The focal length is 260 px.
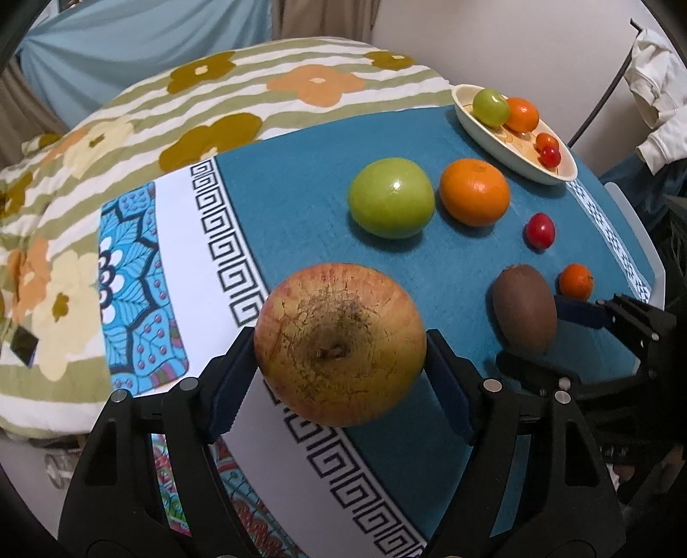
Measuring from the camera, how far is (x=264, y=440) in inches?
4.50

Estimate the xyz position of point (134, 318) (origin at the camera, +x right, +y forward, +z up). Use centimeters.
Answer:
(-13.9, 13.4, -3.7)

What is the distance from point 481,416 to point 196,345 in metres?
0.147

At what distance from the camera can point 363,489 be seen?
10.5 cm

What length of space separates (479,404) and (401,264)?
11.8 cm

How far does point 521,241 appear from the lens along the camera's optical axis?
197 millimetres

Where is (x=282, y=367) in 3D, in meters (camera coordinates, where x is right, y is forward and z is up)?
(-0.021, 0.086, -0.037)

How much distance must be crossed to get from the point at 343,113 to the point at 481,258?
0.549 m

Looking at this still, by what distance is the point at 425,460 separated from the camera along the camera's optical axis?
0.376 ft

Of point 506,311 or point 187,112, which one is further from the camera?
point 187,112

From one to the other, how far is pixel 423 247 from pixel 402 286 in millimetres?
36

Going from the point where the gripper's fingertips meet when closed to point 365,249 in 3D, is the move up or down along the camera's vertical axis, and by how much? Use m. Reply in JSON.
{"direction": "up", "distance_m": 0.044}

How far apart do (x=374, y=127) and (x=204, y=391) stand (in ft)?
0.896

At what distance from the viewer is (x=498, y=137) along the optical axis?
0.270 meters

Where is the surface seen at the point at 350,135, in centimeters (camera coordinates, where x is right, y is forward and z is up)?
(0.9, 24.2, 12.7)

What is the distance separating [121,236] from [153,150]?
1.604 feet

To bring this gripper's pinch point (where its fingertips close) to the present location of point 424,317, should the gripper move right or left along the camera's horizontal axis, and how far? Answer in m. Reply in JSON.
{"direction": "right", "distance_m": 0.052}

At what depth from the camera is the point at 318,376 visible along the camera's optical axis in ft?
0.276

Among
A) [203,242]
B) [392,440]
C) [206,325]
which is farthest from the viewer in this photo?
[203,242]

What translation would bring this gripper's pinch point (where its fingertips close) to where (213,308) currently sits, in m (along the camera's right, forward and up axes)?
(-0.078, 0.016, 0.007)

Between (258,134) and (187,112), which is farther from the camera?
(187,112)

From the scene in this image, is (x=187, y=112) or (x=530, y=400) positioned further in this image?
(x=187, y=112)

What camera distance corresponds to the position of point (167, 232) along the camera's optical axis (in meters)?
0.168

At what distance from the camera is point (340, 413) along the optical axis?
84 millimetres

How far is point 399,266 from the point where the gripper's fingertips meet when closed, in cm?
6.6

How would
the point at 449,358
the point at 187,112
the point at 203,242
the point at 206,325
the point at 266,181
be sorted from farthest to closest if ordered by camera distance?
the point at 187,112 > the point at 266,181 > the point at 203,242 > the point at 206,325 > the point at 449,358

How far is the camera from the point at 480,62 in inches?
27.66
